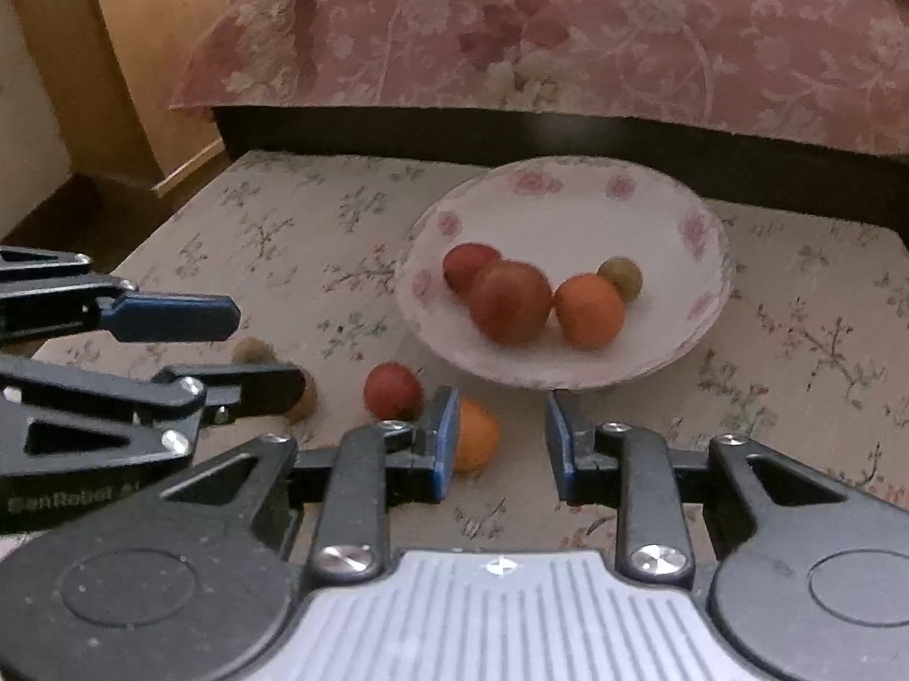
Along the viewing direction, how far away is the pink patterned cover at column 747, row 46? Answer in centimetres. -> 28.2 centimetres.
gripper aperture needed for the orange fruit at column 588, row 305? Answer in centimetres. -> 3.2 centimetres.
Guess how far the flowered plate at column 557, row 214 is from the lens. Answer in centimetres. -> 34.1 centimetres.
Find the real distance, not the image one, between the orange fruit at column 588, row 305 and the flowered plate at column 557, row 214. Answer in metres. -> 0.106 metres.
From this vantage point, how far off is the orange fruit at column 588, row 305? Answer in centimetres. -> 24.9 centimetres.
